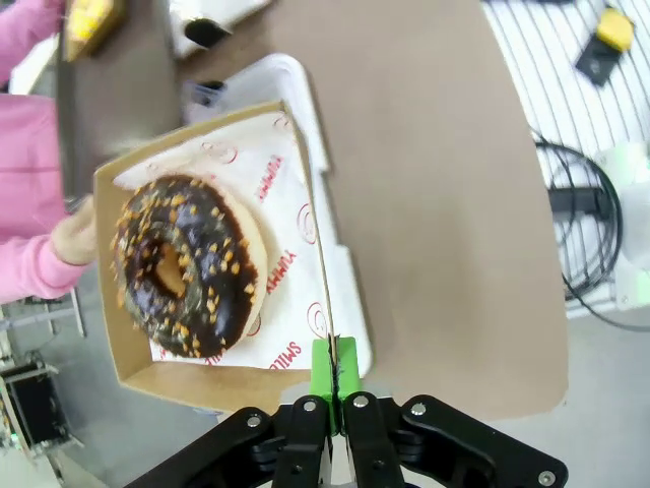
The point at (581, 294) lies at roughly 45 centimeters from the camera.
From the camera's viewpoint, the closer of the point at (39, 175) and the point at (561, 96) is the point at (561, 96).
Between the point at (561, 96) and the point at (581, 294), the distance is 30 centimeters.
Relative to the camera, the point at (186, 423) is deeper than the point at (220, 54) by 152 centimeters.
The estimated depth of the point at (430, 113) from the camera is 41 centimeters.
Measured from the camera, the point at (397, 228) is 45 centimeters away.
